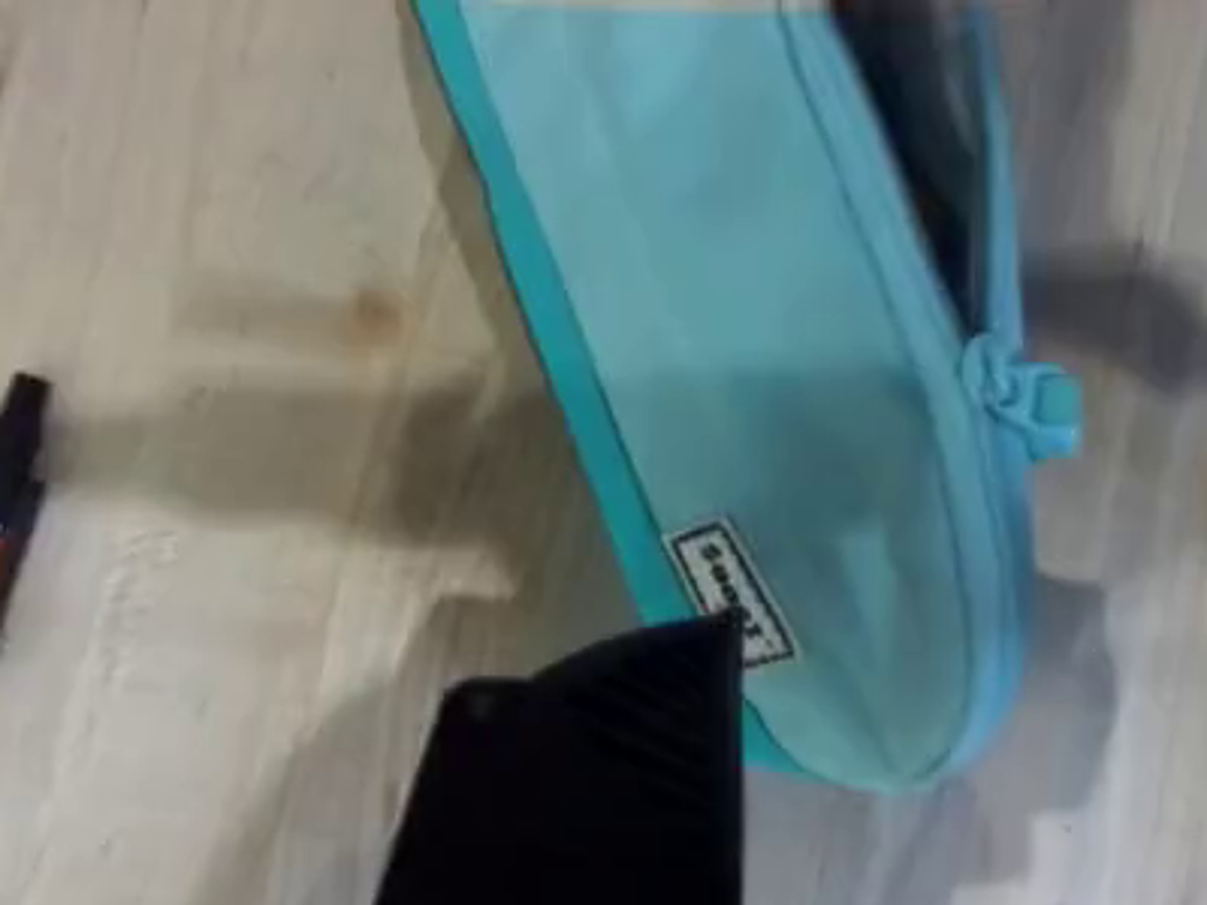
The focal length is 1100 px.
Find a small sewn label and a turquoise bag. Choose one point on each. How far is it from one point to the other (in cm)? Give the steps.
Small sewn label: at (707, 547), depth ≈ 22.4 cm
Turquoise bag: at (813, 411), depth ≈ 20.0 cm
Gap across the image ≈ 3.2 cm
Depth gap = 22.4 − 20.0 = 2.4 cm
Distance = √(gap across the image² + depth gap²) = √(3.2² + 2.4²) = 4.0 cm
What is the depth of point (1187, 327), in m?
0.310
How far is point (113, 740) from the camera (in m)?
0.237
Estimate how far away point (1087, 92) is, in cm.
30.2
